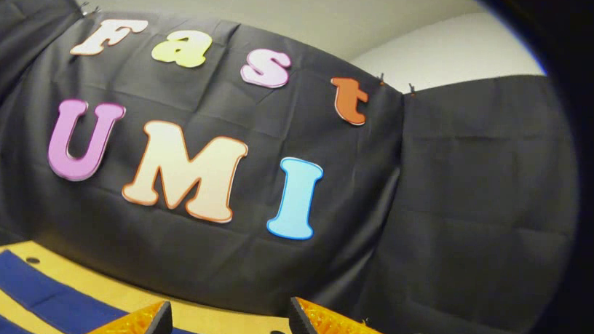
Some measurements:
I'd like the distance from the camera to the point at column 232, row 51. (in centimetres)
About 80.3 centimetres
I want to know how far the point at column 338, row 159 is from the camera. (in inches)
About 34.9 inches
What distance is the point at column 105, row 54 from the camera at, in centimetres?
About 54.9 centimetres
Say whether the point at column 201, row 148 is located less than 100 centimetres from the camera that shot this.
Yes
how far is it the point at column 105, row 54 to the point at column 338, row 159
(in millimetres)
About 998 millimetres
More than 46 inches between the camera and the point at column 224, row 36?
No
